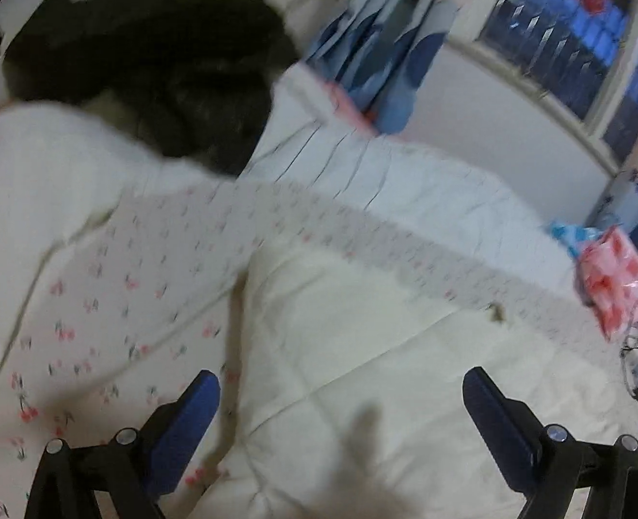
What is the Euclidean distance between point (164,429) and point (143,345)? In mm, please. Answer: About 117 millimetres
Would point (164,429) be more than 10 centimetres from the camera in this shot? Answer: No
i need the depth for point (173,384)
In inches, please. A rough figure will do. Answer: About 6 inches
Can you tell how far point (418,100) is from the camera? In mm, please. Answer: About 792 millimetres
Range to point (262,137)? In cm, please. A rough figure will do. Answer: About 49 centimetres
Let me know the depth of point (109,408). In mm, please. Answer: About 126 millimetres
